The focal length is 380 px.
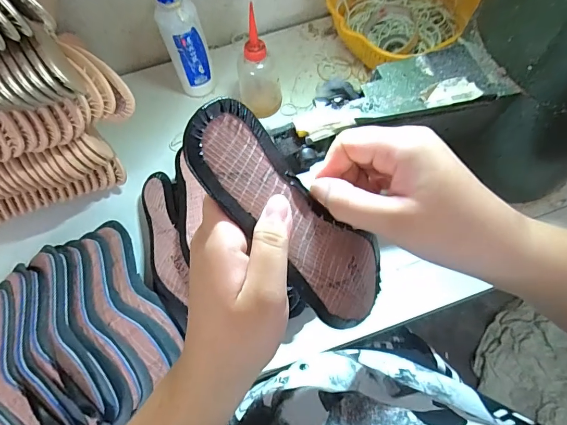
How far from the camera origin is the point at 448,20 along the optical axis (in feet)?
1.883

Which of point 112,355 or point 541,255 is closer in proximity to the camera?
point 541,255

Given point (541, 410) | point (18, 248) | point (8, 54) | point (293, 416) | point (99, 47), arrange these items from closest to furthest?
point (293, 416) < point (8, 54) < point (18, 248) < point (99, 47) < point (541, 410)

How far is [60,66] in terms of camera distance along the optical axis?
36.9 centimetres

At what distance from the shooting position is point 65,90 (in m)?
0.369

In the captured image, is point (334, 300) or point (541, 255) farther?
point (334, 300)

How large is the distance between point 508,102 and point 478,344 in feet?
3.271

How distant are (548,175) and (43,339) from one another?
0.631m

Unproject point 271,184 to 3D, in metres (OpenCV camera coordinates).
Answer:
(-0.007, -0.017, 0.232)

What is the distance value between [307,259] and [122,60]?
0.535 m

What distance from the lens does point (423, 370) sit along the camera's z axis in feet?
1.268

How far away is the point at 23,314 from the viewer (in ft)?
1.489

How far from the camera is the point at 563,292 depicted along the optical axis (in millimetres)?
215

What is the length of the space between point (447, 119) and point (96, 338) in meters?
0.453

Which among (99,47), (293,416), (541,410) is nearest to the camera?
(293,416)

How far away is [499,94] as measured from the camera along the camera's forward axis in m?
0.374

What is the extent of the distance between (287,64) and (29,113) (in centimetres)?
38.5

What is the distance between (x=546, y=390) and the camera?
1087 mm

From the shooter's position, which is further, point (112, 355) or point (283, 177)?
point (112, 355)

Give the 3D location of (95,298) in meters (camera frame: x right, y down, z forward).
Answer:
(-0.228, 0.105, 0.461)

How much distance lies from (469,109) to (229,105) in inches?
11.09

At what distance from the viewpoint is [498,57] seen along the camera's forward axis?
37.7 centimetres

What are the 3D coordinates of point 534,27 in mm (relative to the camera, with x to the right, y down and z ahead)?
(221, -162, 333)
